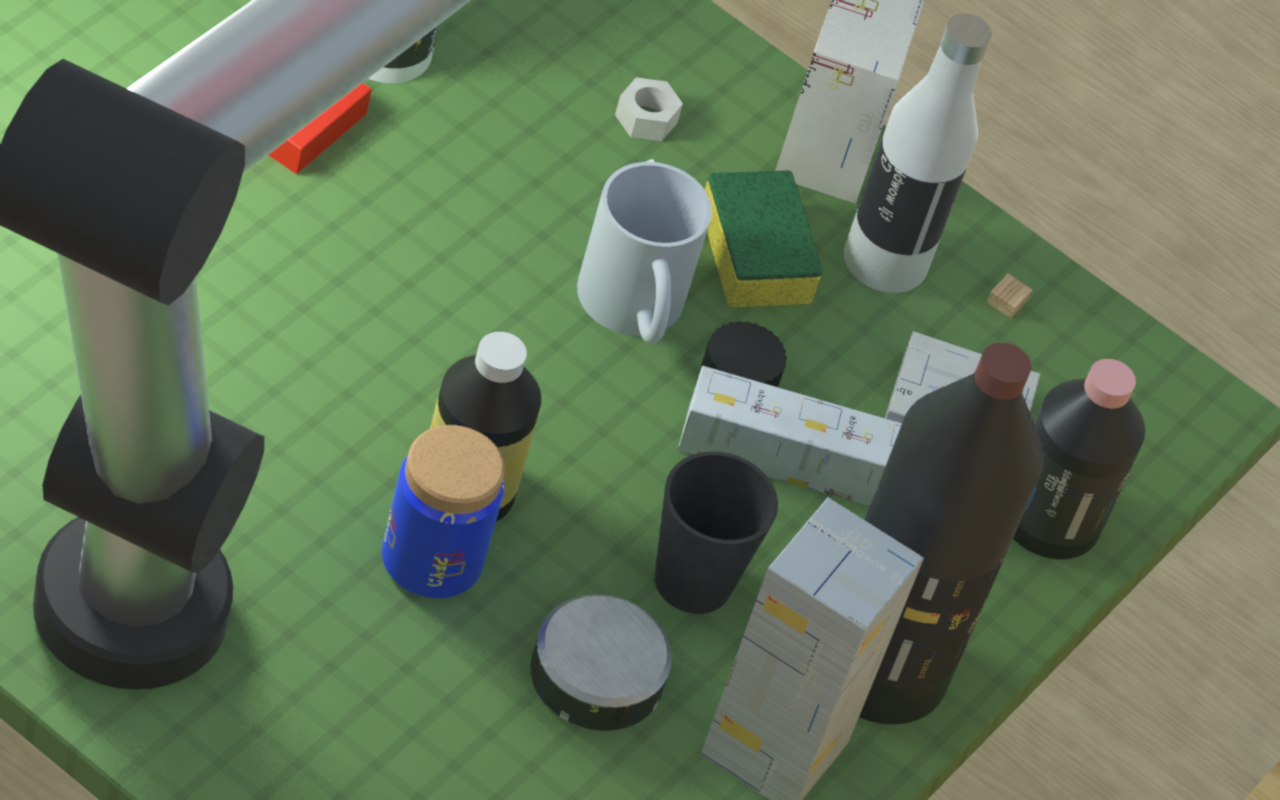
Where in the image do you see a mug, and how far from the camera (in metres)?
[644,249], 2.711 metres

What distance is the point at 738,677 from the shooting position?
2.505 meters

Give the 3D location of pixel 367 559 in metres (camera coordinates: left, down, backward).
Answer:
(0.172, 0.101, -2.620)

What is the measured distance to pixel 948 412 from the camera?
243.2 cm

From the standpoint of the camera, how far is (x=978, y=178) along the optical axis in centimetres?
406.3

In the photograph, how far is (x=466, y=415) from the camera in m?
2.576

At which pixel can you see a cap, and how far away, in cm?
(746, 352), 275.2 cm

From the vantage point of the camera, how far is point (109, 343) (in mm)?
2195

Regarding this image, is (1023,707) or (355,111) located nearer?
(355,111)

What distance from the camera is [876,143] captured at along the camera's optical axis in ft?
9.330

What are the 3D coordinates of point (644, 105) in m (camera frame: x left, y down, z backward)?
(-0.003, -0.207, -2.912)

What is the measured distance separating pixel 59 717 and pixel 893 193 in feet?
2.213

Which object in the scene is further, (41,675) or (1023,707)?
(1023,707)

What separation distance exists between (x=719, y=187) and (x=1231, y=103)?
4.855ft

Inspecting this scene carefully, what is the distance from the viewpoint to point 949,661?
2.581 m

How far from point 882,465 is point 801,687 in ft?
0.849

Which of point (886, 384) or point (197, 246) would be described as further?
point (886, 384)

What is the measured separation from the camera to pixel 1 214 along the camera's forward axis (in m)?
2.074

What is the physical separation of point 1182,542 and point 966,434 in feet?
4.709
